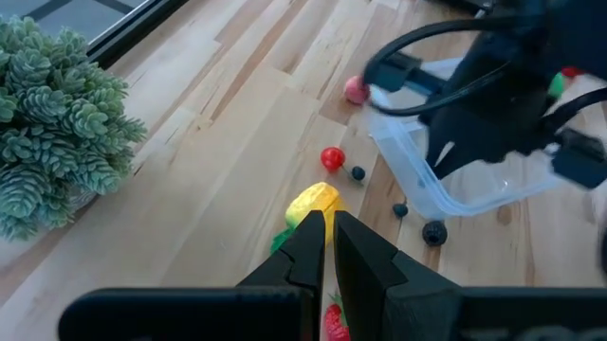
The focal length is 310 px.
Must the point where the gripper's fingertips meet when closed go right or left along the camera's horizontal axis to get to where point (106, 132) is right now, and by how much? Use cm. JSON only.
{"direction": "left", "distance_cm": 13.9}

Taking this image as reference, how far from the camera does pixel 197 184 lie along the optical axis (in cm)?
29.4

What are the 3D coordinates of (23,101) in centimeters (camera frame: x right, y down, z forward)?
(-15.6, -4.0, 16.9)

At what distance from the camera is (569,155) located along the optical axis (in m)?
0.22

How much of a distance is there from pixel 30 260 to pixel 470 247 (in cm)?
39.0

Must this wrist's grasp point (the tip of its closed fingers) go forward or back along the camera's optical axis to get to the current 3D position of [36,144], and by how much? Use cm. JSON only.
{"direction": "forward", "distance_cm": 6.4}

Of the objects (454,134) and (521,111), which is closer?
(521,111)

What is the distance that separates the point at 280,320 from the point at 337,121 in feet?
1.12

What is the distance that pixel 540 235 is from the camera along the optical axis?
333 millimetres

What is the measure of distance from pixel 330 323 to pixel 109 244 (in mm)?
192

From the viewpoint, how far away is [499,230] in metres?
0.33

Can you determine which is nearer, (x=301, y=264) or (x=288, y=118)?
(x=301, y=264)

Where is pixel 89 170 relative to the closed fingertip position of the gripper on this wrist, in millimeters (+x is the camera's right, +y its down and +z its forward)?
(-144, -21, 79)

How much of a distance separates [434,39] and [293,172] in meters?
0.36

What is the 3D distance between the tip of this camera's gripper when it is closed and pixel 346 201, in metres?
0.20

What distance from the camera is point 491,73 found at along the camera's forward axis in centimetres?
21.8

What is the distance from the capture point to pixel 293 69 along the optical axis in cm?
39.8

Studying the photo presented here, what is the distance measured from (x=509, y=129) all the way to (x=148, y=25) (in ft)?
1.37

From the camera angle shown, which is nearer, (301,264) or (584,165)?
(301,264)

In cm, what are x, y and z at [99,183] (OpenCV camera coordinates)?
(-12.9, 0.6, 19.0)

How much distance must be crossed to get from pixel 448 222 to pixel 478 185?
0.07m

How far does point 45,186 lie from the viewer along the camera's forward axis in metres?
0.18

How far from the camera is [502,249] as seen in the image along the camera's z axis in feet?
1.03

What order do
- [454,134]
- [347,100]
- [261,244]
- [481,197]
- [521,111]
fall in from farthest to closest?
[347,100] → [481,197] → [261,244] → [454,134] → [521,111]

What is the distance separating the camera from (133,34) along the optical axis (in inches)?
14.55

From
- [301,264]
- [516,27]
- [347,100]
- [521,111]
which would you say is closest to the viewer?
[301,264]

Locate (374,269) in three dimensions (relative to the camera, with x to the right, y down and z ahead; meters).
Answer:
(0.015, 0.020, 0.065)
